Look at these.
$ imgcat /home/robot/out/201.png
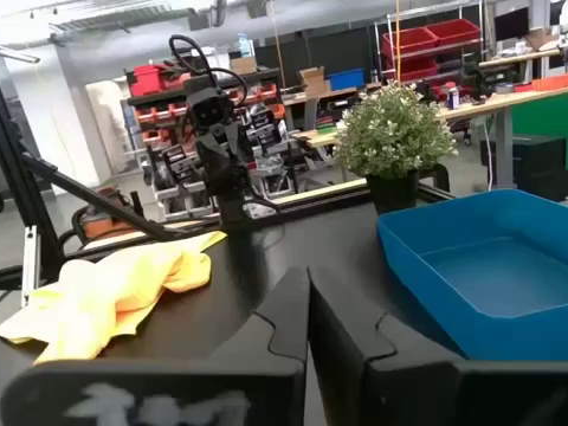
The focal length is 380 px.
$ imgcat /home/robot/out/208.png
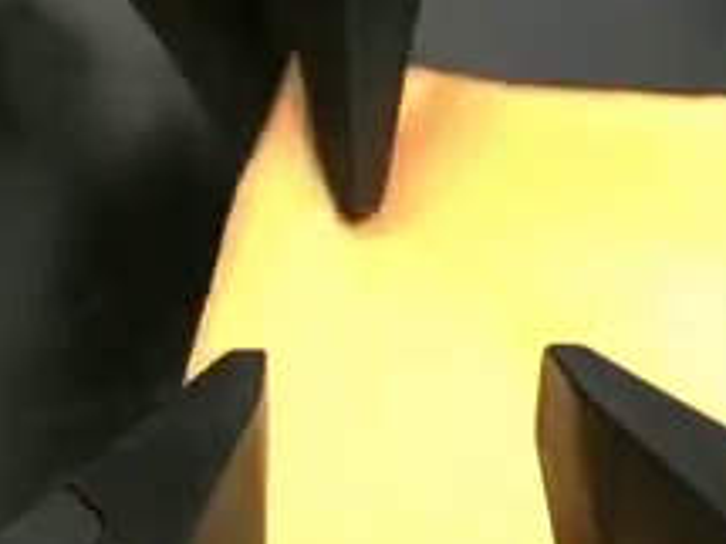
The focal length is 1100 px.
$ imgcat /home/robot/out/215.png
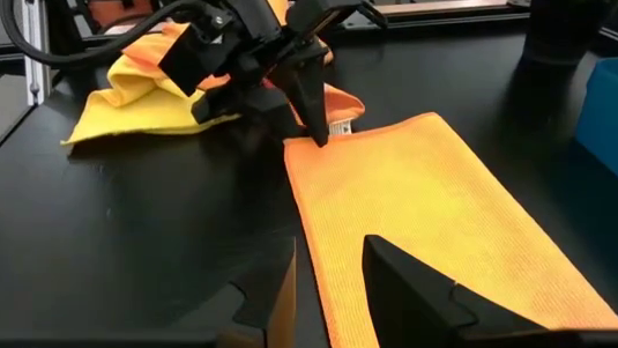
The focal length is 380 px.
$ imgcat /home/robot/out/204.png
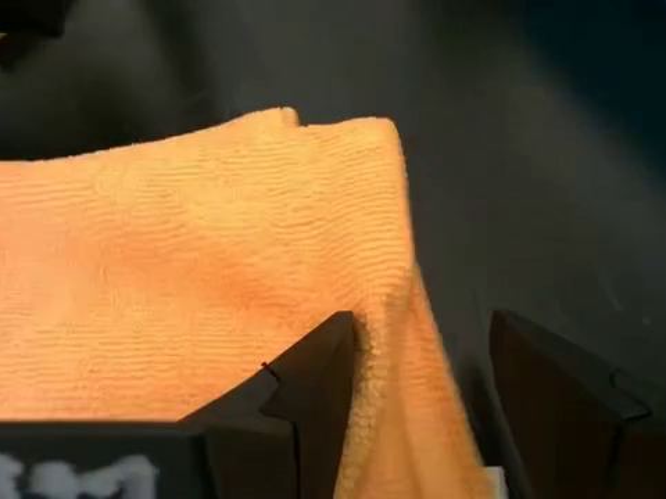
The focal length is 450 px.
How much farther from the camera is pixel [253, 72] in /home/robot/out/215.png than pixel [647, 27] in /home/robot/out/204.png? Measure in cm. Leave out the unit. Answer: 10.6
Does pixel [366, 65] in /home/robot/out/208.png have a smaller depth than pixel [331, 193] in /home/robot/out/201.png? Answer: Yes.
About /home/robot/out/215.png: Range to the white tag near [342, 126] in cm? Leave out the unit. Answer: 36.0
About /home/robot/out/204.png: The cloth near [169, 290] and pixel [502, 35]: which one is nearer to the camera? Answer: cloth near [169, 290]
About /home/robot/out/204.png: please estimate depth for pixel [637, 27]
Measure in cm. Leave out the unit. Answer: 19.3
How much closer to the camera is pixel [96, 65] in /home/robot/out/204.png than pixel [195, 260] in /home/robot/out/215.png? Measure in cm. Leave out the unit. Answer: 4.2
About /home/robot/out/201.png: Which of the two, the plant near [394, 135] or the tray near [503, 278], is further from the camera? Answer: plant
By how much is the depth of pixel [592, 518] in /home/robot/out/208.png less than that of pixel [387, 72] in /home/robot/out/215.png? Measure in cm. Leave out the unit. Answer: 37.9
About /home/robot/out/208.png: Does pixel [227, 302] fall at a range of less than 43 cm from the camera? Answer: Yes.
